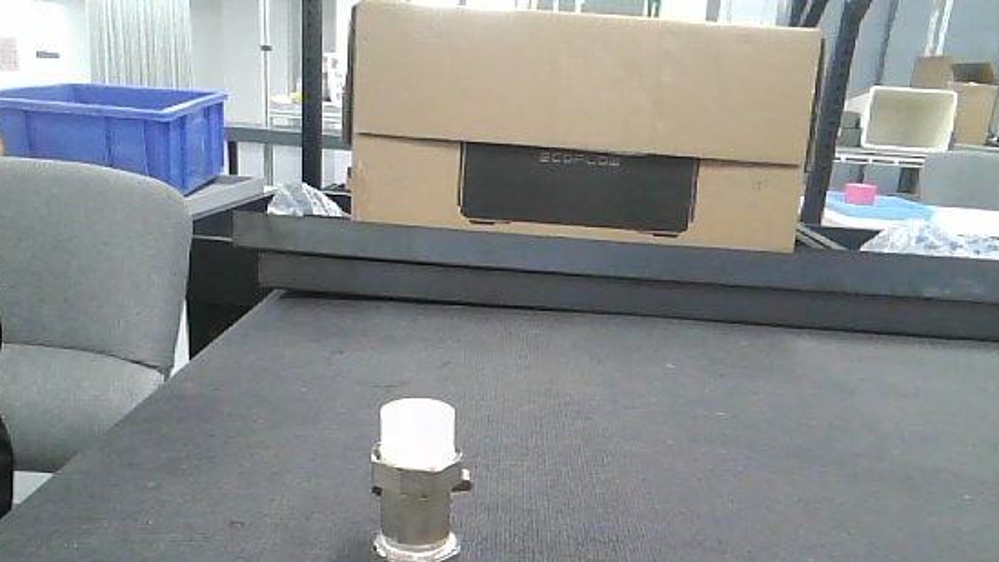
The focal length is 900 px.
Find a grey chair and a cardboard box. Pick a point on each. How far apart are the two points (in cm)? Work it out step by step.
Grey chair: pixel (75, 271), depth ≈ 110.5 cm
Cardboard box: pixel (581, 110), depth ≈ 89.7 cm
Offset in the image plane ≈ 61.0 cm
Depth offset = 110.5 - 89.7 = 20.8 cm
Distance = sqrt(offset in the image plane^2 + depth offset^2) = sqrt(61.0^2 + 20.8^2) = 64.4 cm
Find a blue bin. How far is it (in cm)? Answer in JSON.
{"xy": [100, 128], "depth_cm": 143.9}
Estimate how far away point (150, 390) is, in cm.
109.3
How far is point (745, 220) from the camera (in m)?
0.93
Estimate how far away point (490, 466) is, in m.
0.56
